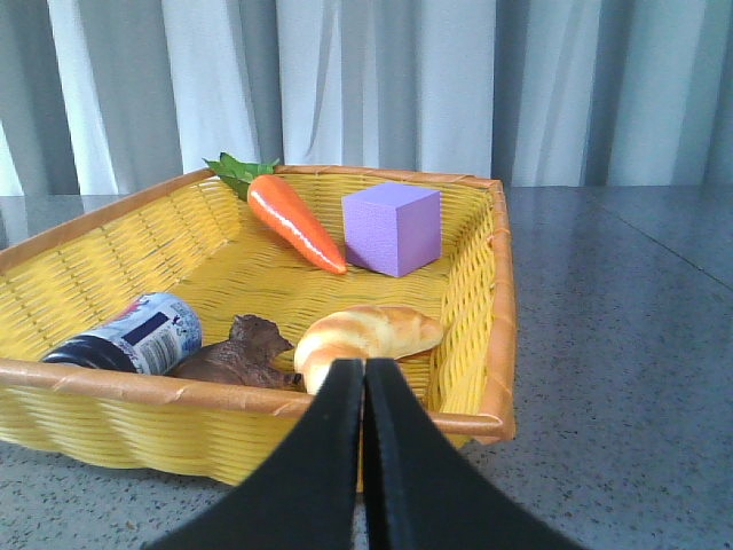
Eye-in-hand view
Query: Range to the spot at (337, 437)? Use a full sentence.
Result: From the viewpoint of this photo, the spot at (337, 437) is 8.2 cm away.
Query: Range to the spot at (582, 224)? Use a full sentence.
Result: From the viewpoint of this photo, the spot at (582, 224) is 62.0 cm away.
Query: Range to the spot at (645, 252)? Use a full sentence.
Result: From the viewpoint of this photo, the spot at (645, 252) is 53.7 cm away.
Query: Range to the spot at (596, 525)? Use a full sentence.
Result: From the viewpoint of this photo, the spot at (596, 525) is 24.4 cm away.
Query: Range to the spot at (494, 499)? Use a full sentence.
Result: From the viewpoint of this photo, the spot at (494, 499) is 6.7 cm away.
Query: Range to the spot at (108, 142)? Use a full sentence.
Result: From the viewpoint of this photo, the spot at (108, 142) is 72.5 cm away.
